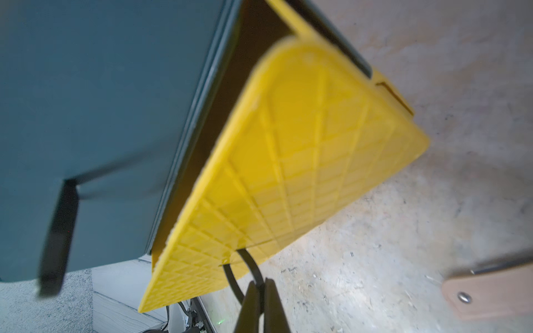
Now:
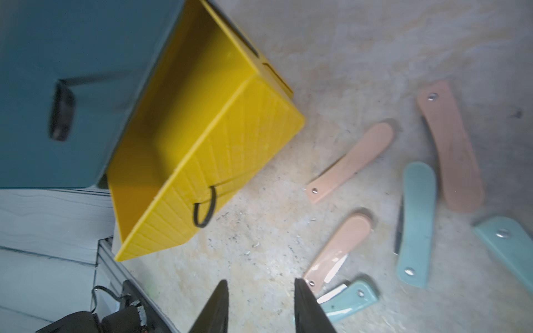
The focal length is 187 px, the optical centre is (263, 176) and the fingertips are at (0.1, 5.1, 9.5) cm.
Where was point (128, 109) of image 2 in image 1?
[166, 188]
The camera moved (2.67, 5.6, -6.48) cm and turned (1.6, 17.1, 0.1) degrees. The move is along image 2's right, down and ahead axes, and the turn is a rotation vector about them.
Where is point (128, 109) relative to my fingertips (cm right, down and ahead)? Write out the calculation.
Match in image 1: (166, 188)
Lens distortion: small
With the camera's turn undone = (166, 188) rotated by (-1.6, -17.1, -0.1) degrees = (79, 197)
Shift in y = 197 - 109 = 88 px
Pixels from centre = 197 - 176 = 21 px
Depth = (focal length · move down - pixels from centre · move ahead) / shift = (187 · 5.6 - 21 · (-6.48)) / 88 = (1047.2 - (-136.08)) / 88 = 1183.28 / 88 = 13.4 cm
Right of the camera ≈ -9.7 cm
Down from the camera ≈ -4.6 cm
Offset = (right, down, depth) - fingertips = (-9.7, -4.6, 13.4) - (0.1, 5.1, 9.5) = (-9.8, -9.7, 3.9) cm
If I closed now, would that point be between the fingertips? no
